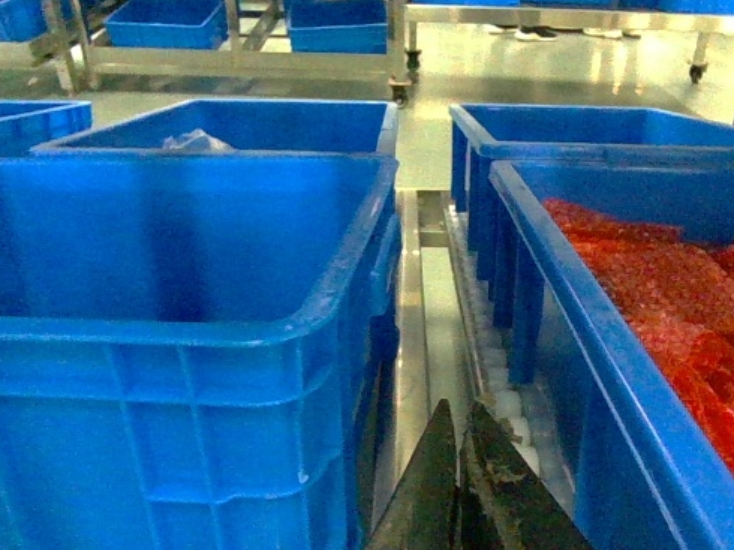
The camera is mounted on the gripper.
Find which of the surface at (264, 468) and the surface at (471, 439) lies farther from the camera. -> The surface at (264, 468)
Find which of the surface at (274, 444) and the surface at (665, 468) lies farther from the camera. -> The surface at (274, 444)
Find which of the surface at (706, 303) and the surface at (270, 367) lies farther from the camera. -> The surface at (706, 303)
